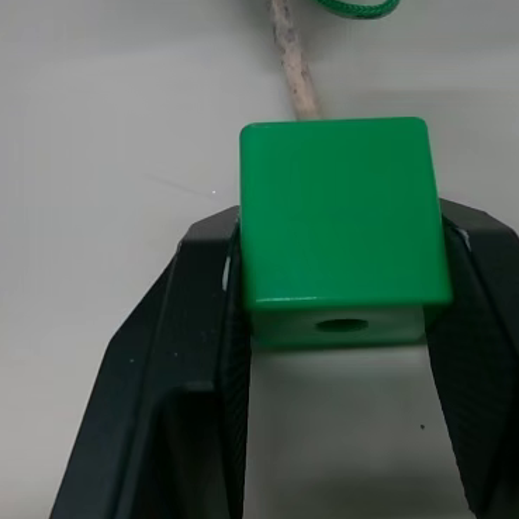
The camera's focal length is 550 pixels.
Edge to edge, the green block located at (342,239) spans 2.7 centimeters.
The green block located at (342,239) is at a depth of 7.5 centimeters.
